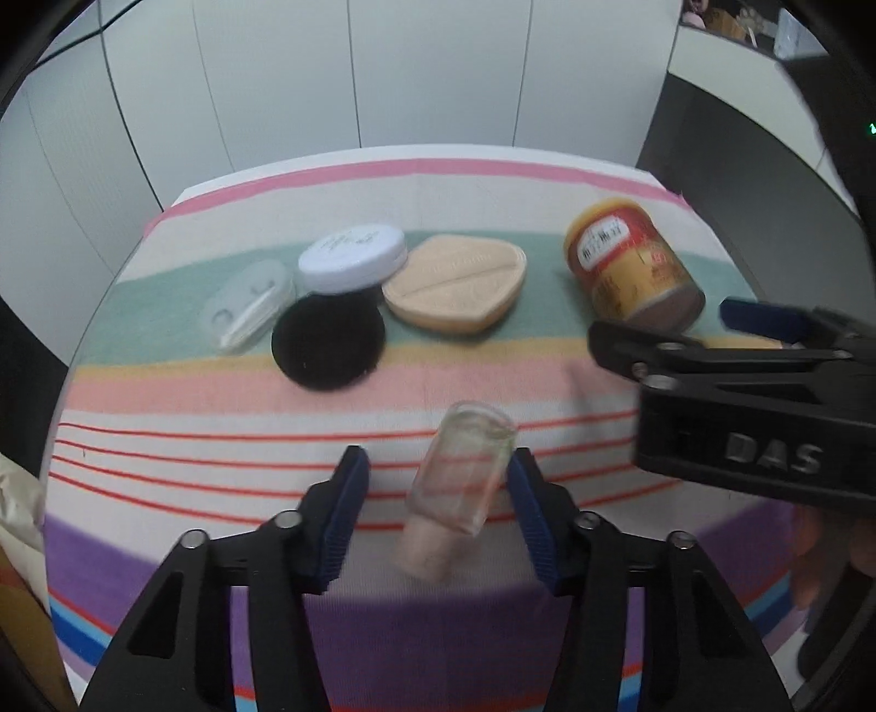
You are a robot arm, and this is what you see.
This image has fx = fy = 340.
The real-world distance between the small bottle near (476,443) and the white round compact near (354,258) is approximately 9.7 centimetres.
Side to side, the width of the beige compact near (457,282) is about 5.9 centimetres.
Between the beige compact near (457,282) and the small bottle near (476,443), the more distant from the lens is the beige compact.
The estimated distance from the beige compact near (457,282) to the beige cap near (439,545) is 10.7 centimetres.
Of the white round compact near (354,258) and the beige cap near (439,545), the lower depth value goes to the beige cap.
